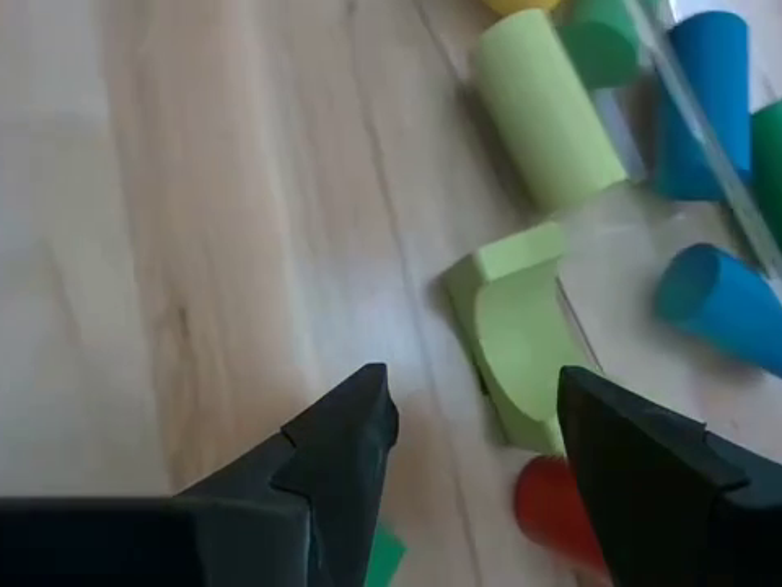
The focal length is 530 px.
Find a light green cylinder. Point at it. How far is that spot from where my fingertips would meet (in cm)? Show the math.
Where the fingertips would meet: at (481, 386), depth ≈ 10.9 cm
Light green cylinder: at (527, 80), depth ≈ 16.5 cm
Ahead = object depth - fingertip depth = 16.5 - 10.9 = 5.6 cm
Right of the fingertips ≈ 2.0 cm
Down from the fingertips ≈ -8.6 cm
Distance = √(ahead² + right² + down²) = √(5.6² + 2.0² + (-8.6)²) = 10.5 cm
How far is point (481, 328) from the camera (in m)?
0.159
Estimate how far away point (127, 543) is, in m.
0.036
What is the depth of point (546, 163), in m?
0.165
